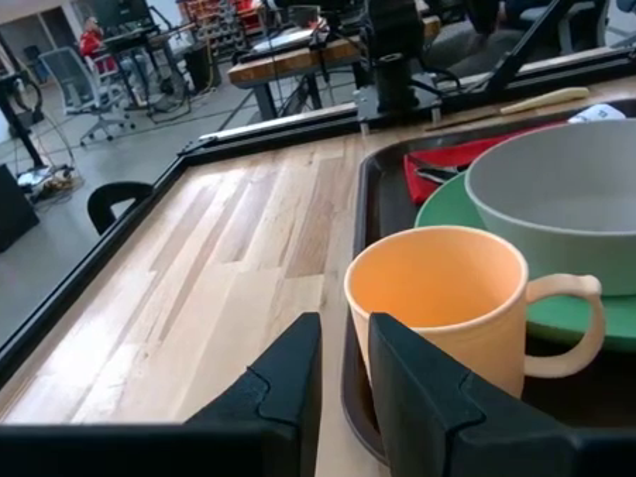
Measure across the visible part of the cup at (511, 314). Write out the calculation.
Real size ≈ 12.7 cm
Edge pixels: (344, 286), (604, 331)
Size in the image = √((604 − 344)² + (331 − 286)²) = 264 px
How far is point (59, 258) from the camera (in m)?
2.840
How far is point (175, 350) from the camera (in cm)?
36.6
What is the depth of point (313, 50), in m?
1.646
